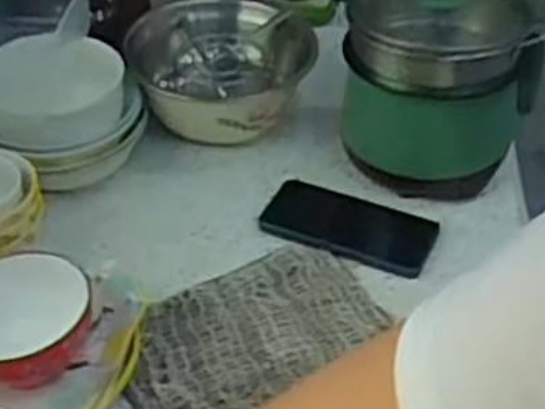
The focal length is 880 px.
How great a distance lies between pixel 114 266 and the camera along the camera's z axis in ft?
2.737

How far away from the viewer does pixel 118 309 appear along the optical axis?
2.402 feet

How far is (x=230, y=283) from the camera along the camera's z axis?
32.23 inches

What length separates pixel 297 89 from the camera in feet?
3.361

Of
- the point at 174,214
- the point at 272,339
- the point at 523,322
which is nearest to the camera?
the point at 523,322

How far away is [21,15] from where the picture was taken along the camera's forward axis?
93.4 centimetres

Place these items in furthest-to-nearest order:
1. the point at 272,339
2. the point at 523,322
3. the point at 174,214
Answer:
the point at 174,214 > the point at 272,339 > the point at 523,322

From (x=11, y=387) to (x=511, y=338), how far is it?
50.7 cm

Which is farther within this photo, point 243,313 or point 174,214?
point 174,214

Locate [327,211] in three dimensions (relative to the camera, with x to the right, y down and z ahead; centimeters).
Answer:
(5.5, 0.7, 90.0)

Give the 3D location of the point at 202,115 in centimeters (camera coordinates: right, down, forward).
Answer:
(-7.5, -9.5, 94.4)

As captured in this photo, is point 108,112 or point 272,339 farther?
point 108,112

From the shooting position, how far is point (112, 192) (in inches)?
35.68

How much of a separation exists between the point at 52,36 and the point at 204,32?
0.214 metres

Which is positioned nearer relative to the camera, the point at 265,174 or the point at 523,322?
the point at 523,322

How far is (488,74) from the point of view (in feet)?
2.645

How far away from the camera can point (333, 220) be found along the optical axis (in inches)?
35.05

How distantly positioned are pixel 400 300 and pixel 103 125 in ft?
1.146

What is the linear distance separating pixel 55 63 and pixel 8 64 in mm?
46

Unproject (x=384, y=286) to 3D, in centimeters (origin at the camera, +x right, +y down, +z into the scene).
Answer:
(10.3, 7.6, 82.2)

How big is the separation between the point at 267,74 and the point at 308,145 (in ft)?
0.311

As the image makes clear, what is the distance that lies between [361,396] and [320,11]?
39.84 inches

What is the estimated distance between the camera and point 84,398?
66.2cm
